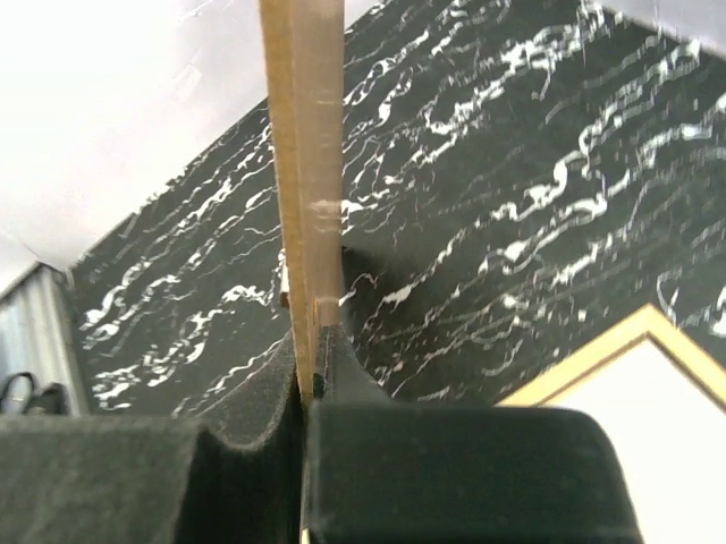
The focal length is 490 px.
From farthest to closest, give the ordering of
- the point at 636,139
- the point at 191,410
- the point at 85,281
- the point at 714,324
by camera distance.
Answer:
the point at 85,281, the point at 191,410, the point at 636,139, the point at 714,324

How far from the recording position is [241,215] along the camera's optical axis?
59.2cm

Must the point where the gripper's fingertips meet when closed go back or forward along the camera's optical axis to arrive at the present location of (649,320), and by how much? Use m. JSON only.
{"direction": "forward", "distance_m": 0.206}

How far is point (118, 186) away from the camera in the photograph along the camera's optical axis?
2.271 feet

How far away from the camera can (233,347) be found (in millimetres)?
508

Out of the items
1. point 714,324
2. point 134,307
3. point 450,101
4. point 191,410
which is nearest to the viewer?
point 714,324

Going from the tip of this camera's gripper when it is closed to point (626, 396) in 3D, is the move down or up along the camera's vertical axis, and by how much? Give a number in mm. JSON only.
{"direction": "down", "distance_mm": 68}

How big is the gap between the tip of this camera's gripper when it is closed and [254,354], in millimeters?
363

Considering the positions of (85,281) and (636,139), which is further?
(85,281)

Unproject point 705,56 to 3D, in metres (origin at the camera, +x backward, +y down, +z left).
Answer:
(-0.451, -0.193, -0.306)

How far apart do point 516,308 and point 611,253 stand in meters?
0.087

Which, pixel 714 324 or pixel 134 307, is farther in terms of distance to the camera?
pixel 134 307

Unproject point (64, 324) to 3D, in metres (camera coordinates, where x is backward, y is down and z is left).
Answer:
(-0.634, 0.070, 0.399)

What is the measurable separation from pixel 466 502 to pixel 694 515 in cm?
37.0

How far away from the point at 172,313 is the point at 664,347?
0.482 meters

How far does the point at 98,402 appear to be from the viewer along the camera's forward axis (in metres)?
0.547

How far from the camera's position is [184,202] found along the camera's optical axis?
64.8 cm

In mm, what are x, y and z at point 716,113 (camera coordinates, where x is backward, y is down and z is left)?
(-423, -133, -296)

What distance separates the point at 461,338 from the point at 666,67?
0.315 m

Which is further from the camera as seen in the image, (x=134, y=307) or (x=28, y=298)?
(x=28, y=298)

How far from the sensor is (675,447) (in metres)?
0.328

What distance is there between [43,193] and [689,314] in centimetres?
73.7

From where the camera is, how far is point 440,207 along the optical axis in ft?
1.594

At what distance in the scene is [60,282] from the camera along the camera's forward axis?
0.678m

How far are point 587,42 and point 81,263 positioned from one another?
2.255ft

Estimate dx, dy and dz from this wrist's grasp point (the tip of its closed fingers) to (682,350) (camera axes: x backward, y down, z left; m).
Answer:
(-0.190, 0.034, -0.230)

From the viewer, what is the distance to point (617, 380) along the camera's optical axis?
0.355 m
